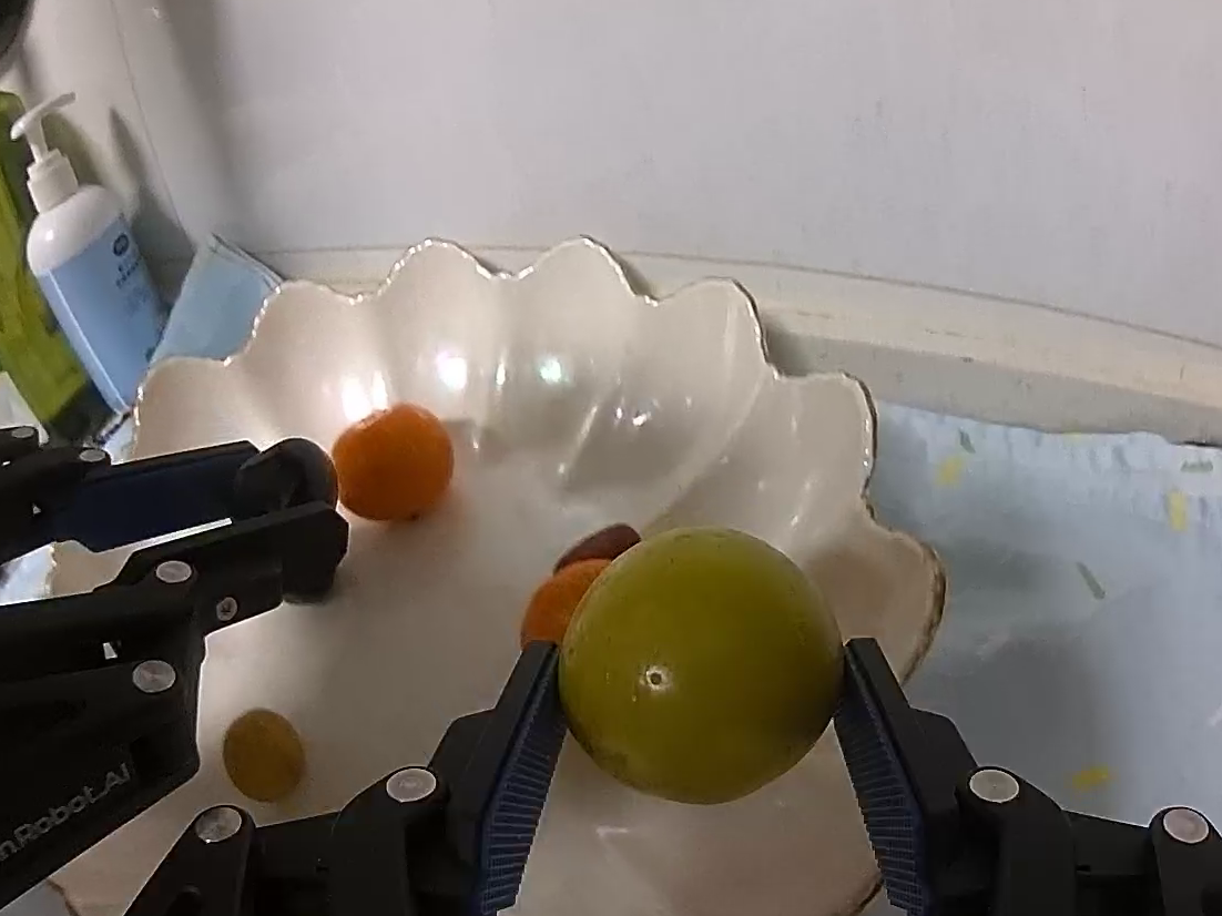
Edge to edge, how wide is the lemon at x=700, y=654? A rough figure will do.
44 mm

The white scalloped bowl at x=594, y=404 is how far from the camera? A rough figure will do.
241 mm

